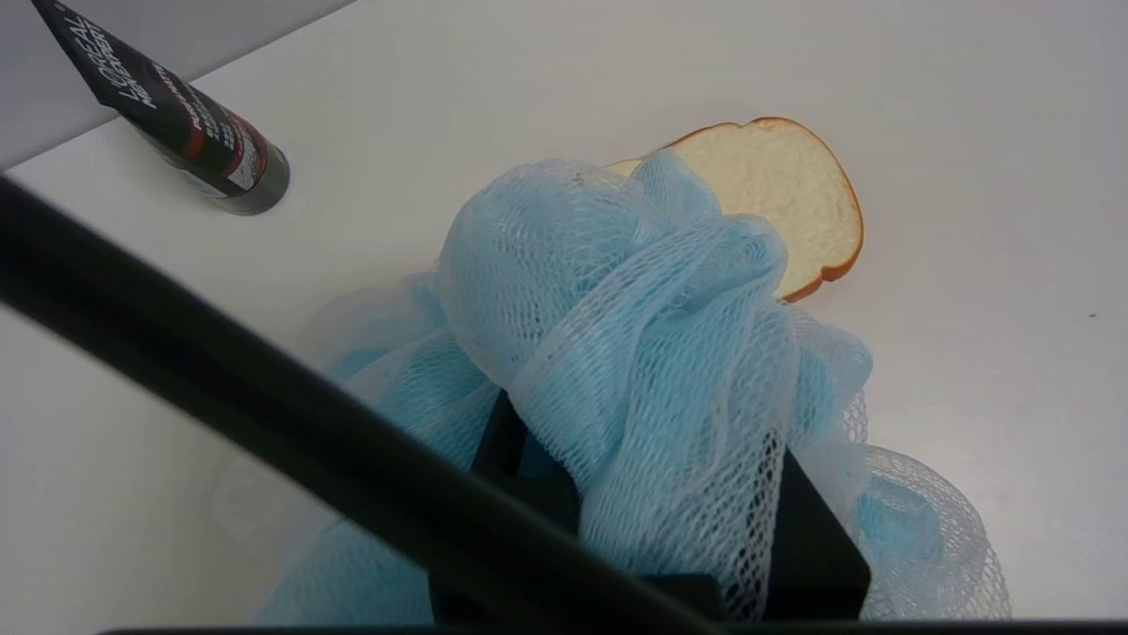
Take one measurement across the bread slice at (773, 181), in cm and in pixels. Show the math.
Actual size ≈ 10.0 cm
Edges: (732, 123), (841, 276)
Apparent size = √((841 − 732)² + (276 − 123)²) = 188 px
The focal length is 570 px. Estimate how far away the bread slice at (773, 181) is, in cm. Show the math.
Depth = focal length × actual size / apparent size = 570 × 10.0 / 188 = 30.3 cm
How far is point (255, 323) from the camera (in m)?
0.34
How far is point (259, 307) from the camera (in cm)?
33.6
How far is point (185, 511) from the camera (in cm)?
31.5
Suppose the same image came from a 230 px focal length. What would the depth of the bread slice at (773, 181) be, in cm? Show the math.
Depth = focal length × actual size / apparent size = 230 × 10.0 / 188 = 12.2 cm
